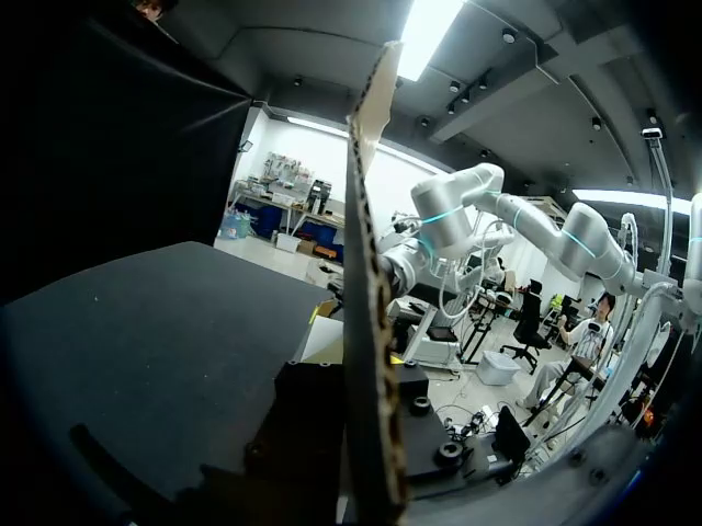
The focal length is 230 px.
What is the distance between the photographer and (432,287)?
137.3 centimetres

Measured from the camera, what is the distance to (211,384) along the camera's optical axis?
0.224 meters

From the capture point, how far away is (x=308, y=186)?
469.9 centimetres

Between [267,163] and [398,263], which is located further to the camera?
[267,163]

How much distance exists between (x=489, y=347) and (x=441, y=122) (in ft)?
12.628

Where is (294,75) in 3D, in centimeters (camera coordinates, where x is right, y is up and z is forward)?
(-116.3, 364.2, 346.2)

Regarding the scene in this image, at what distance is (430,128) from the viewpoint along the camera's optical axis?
4.000 meters

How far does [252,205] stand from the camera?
4.317 metres

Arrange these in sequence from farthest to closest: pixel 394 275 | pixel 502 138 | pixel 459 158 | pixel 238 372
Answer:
pixel 459 158, pixel 502 138, pixel 394 275, pixel 238 372

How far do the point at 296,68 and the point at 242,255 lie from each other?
3580 millimetres

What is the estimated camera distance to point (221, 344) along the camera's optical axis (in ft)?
1.000

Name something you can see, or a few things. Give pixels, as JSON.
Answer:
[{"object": "panel", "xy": [368, 328]}]

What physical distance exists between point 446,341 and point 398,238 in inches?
37.53

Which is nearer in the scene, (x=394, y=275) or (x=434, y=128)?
(x=394, y=275)

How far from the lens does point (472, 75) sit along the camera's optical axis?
6.524 feet

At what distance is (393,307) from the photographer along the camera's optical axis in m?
2.286

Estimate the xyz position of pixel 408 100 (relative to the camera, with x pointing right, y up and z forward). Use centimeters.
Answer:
(101.3, 285.4, 342.2)

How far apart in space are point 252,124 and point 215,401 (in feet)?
16.840
